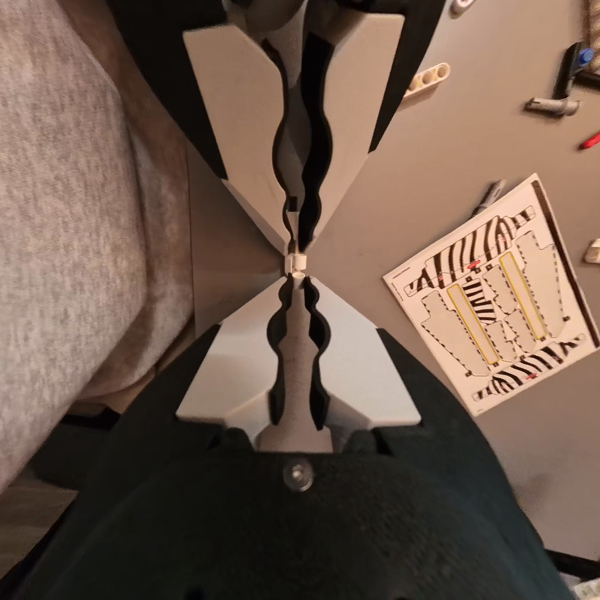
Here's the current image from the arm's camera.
Prompt: Based on this photo, what's the distance between pixel 443,277 and pixel 512,319? Use inches.
Response: 2.5

Prompt: Estimate the true distance between pixel 82,445 and pixel 466,139. Use inches.
Response: 17.6

Prompt: Hey, which is nearer the camera, pixel 462,228 or pixel 82,445?
Response: pixel 462,228

Prompt: Estimate the distance that separates pixel 460,206 and pixel 472,206. Use inches.
Response: 0.3

Prompt: Please report the distance between the lens and pixel 460,206. Use inches.
Response: 6.2

Prompt: Depth estimate for pixel 443,277, please. Use inches.
Response: 6.6

Prompt: Can you tell how far pixel 512,319 is from the camera? Use inches.
Response: 7.0

